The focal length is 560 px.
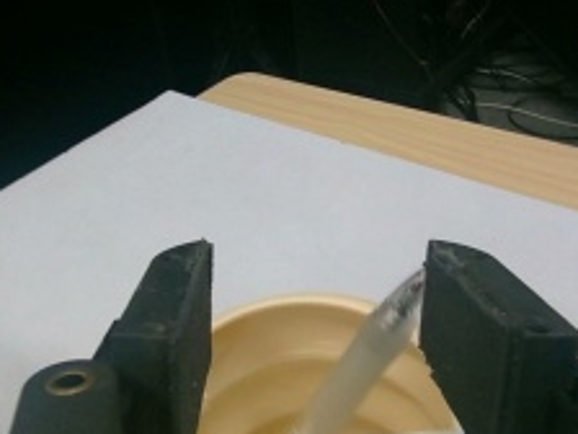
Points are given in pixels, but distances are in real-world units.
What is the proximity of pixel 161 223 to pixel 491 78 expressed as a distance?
1604 millimetres

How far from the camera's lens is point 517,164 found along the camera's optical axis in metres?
0.404

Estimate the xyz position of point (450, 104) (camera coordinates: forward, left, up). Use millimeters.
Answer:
(1629, -455, 316)

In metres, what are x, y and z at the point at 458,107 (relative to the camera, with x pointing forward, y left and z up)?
(1.618, -0.474, 0.306)

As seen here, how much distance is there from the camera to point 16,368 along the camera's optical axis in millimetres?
286

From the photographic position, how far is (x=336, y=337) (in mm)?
173

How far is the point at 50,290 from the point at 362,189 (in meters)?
0.207

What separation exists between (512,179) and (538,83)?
1.467 meters

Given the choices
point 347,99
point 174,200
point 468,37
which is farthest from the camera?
point 468,37

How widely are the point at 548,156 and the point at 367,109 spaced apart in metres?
0.152

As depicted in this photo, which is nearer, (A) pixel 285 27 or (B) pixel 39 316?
(B) pixel 39 316

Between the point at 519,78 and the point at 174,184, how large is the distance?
1.583 meters

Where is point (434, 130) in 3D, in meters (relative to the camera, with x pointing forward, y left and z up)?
(0.453, -0.115, 0.068)

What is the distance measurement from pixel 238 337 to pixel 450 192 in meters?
0.226

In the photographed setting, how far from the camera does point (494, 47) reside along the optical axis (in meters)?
1.853

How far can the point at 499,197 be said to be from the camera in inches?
13.74

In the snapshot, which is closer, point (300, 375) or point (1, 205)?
point (300, 375)

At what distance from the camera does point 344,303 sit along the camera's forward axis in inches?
6.55

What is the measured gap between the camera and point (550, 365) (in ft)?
0.233

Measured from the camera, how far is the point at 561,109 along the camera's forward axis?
1575 millimetres

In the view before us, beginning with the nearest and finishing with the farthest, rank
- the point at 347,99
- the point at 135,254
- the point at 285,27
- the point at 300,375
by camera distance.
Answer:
the point at 300,375 → the point at 135,254 → the point at 347,99 → the point at 285,27

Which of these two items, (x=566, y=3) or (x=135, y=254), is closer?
(x=135, y=254)

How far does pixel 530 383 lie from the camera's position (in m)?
0.071
